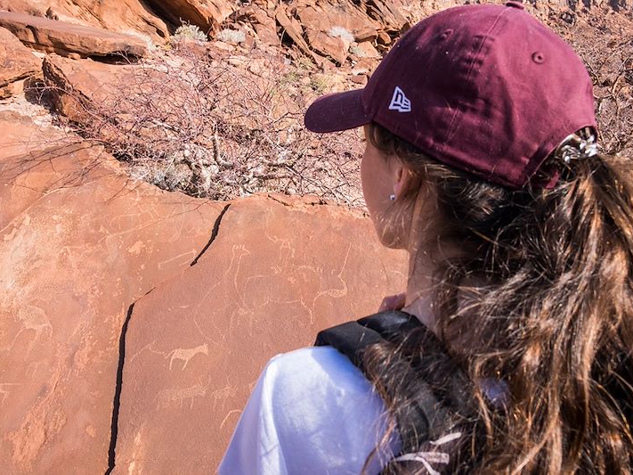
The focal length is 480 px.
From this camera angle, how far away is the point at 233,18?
918 cm

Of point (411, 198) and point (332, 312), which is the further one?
point (332, 312)

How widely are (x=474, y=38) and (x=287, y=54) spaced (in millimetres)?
9184

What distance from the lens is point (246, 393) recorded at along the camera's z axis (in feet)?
6.09

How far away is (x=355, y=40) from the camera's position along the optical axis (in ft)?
36.7

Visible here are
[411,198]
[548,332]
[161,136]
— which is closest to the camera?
[548,332]

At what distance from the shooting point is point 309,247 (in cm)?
236

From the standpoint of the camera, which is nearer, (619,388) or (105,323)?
(619,388)

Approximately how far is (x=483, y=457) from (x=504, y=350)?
0.15 metres

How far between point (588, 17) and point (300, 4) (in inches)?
708

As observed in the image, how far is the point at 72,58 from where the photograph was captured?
5.23m

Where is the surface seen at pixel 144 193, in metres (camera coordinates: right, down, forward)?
(-0.95, -0.24, 2.66)

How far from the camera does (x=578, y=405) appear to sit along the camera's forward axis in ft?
2.09

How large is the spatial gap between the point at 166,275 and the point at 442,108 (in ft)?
6.07

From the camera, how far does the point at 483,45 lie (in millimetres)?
727

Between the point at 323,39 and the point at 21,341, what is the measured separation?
9.13 metres

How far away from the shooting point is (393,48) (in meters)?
0.91

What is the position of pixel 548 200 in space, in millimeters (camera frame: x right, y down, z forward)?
(336, -54, 690)

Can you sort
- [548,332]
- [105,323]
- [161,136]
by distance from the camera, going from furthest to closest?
1. [161,136]
2. [105,323]
3. [548,332]

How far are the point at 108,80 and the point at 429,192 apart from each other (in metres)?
4.25

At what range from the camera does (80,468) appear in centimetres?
174

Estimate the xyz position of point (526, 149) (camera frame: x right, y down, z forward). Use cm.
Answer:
(31, -13, 71)

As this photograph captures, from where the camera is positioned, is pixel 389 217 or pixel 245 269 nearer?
pixel 389 217
